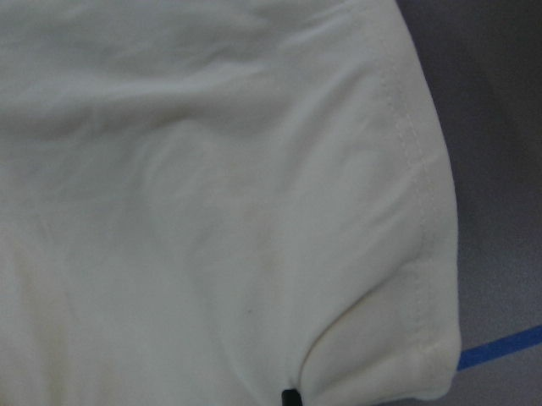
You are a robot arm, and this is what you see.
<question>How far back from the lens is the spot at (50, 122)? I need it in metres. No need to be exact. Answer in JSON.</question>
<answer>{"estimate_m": 0.20}</answer>
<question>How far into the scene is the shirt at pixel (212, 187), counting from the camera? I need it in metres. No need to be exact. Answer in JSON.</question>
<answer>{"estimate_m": 0.20}</answer>
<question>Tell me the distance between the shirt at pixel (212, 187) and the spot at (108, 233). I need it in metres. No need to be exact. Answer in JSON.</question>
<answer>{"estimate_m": 0.06}</answer>
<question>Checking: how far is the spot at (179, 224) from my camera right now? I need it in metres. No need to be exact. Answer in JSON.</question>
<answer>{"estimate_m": 0.20}</answer>
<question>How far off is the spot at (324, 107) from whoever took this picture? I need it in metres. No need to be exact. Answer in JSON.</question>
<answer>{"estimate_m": 0.19}</answer>
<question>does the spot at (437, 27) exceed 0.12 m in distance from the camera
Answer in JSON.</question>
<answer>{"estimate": true}</answer>
